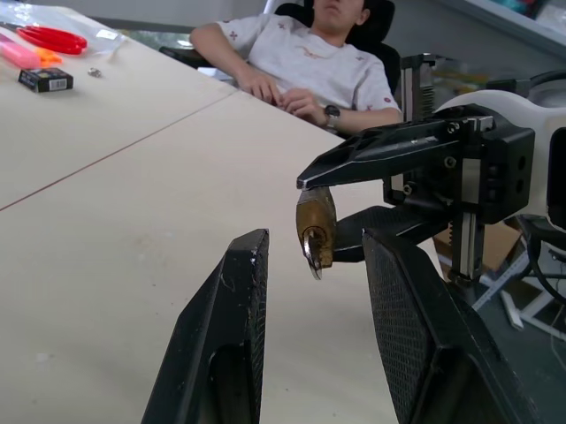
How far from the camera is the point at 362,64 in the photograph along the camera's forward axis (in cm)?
98.0

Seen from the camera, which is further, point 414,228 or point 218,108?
point 218,108

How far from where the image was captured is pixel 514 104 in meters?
0.148

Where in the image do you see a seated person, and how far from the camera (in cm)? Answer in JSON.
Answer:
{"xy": [304, 61], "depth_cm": 97.4}

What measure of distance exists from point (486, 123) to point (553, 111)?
2.9 cm

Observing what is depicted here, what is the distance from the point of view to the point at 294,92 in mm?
870

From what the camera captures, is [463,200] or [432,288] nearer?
[432,288]

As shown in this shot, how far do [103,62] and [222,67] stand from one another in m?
0.438

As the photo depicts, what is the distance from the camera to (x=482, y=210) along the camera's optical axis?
0.466 feet

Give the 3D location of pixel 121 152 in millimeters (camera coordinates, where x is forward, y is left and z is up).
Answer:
(356, 166, 64)

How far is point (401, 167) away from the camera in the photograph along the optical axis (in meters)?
0.125

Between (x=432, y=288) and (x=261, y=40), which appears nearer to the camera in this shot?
(x=432, y=288)

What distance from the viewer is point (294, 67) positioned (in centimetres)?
97.0

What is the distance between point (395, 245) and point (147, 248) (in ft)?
0.704

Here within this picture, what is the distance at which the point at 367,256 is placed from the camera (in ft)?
0.353

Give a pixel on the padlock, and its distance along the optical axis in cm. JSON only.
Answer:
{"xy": [316, 226], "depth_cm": 11.4}

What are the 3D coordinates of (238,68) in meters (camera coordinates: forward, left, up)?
(0.896, 0.115, 0.378)

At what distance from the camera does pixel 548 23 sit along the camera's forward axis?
1040 millimetres
